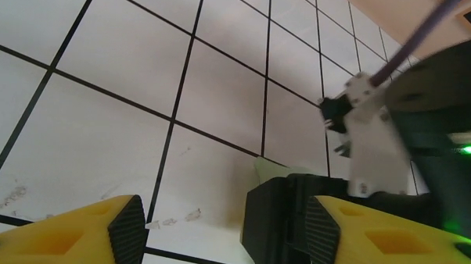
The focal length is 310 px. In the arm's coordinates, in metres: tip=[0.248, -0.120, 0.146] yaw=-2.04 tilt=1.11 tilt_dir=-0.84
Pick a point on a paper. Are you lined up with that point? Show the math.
Paper: pixel (271, 167)
Where the gripper would land if lowered vertically: (92, 243)
Gap right in the image ~ 0.156 m
Gap up in the image ~ 0.077 m
Image right, in the arm's axes = (cos(yaw), sin(yaw)) = (cos(-2.04), sin(-2.04)) = (-0.452, -0.892)
Image up, in the arm's axes = (-sin(yaw), cos(yaw)) = (0.892, -0.452)
Move = gap right * image right + gap up * image up = 0.156 * (-0.452, -0.892) + 0.077 * (0.892, -0.452) = (-0.002, -0.174) m
Target = tip + move = (0.248, -0.120) + (-0.002, -0.174) = (0.246, -0.294) m
Distance to move = sqrt((-0.002)**2 + (-0.174)**2) = 0.174 m
Lined up (within 0.02 m)? 0.174 >= 0.02, so no
